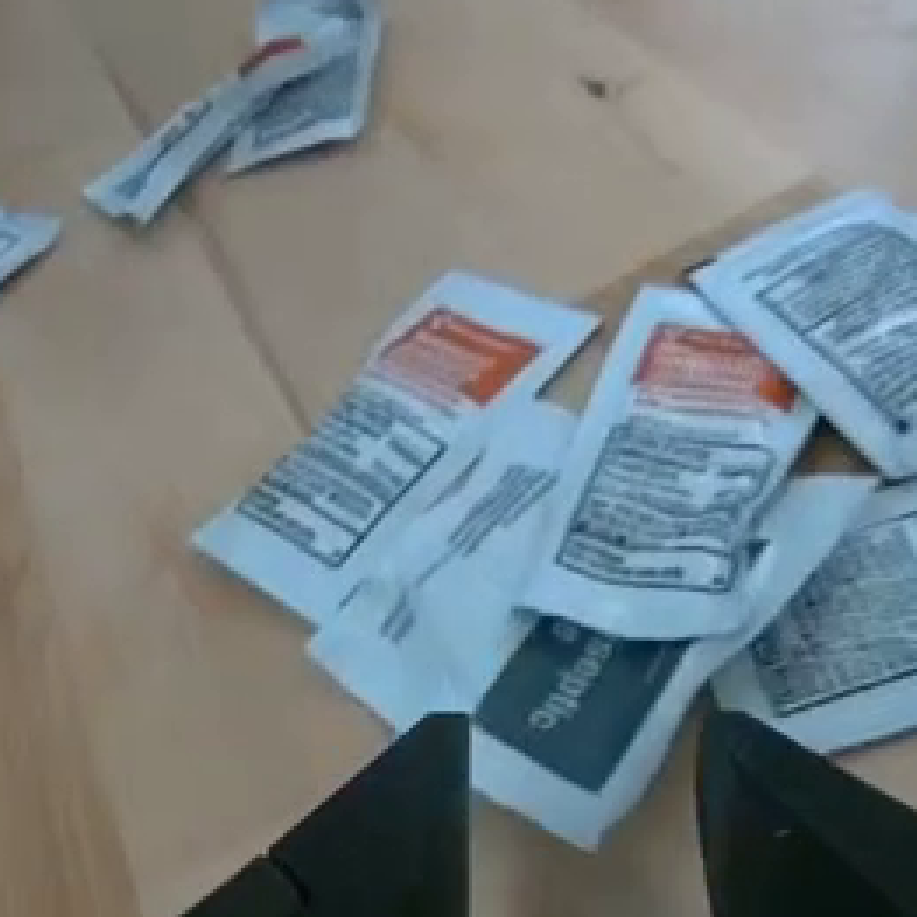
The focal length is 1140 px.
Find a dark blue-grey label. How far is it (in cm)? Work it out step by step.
Position in the image: (568, 701)
Edges: (521, 648), (641, 720)
Apparent size = √((641 − 521)² + (720 − 648)²) = 140 px
True size ≈ 1.6 cm
Distance = focal length × true size / apparent size = 1140 × 1.6 / 140 = 13.0 cm
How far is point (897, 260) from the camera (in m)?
0.157
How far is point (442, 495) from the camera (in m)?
0.152
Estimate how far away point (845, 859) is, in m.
0.074
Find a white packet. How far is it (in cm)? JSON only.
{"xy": [904, 330], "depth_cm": 14.8}
